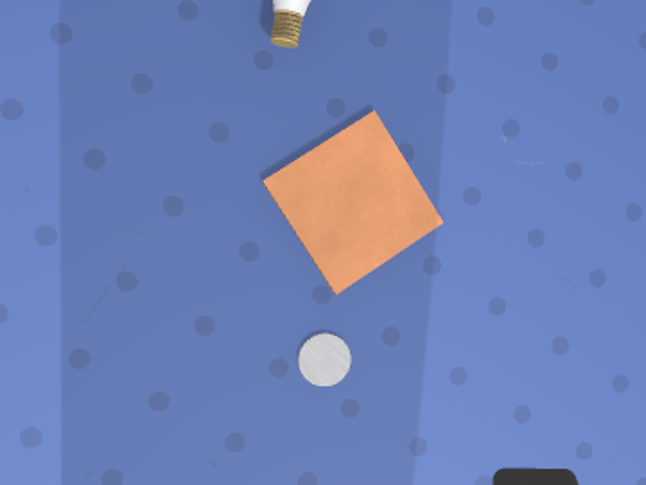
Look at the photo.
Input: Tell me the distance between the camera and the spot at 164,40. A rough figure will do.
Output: Close to 35 centimetres.
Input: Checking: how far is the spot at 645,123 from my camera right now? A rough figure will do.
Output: Looks like 39 centimetres.
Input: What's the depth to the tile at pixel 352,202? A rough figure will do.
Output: Roughly 36 centimetres.
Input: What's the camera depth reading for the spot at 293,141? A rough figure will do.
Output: Estimated at 36 centimetres.
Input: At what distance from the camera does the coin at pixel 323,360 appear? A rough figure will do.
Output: Roughly 36 centimetres from the viewpoint.
